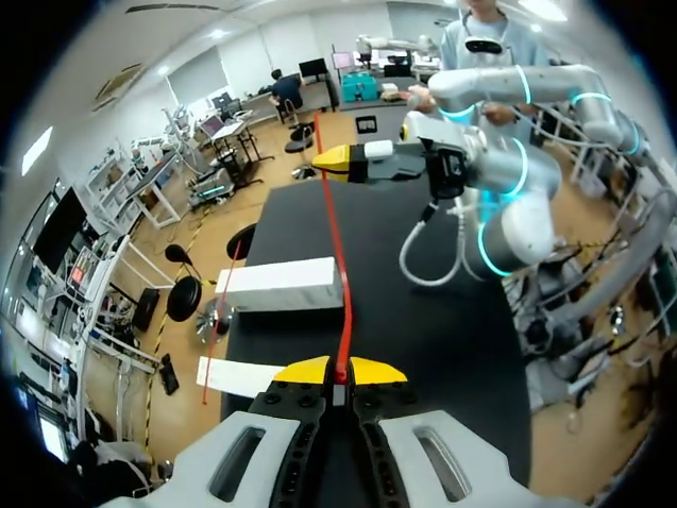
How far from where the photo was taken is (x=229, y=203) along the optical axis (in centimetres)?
240.3

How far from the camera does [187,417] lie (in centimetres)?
99.3

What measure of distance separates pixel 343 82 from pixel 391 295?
2.324 m

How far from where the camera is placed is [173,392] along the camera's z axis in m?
1.115

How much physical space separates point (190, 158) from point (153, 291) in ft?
5.385

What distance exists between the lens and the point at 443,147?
0.227 meters

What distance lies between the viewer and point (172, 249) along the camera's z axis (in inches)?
43.43

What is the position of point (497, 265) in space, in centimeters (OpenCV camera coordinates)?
(24.1, 1.5, 28.0)

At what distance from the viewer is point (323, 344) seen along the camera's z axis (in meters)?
0.452

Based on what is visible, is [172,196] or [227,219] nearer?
[227,219]

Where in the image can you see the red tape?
[345,323]

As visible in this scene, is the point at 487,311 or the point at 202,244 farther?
the point at 202,244

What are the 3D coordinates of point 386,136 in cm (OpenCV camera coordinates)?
(37.3, -93.7, 159.0)

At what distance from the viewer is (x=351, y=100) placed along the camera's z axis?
156.4 cm

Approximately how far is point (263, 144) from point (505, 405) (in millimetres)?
4151

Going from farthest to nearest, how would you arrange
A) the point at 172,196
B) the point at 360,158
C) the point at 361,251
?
the point at 172,196 > the point at 361,251 > the point at 360,158

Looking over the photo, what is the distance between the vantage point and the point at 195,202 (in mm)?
2468

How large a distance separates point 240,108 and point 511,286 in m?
5.224
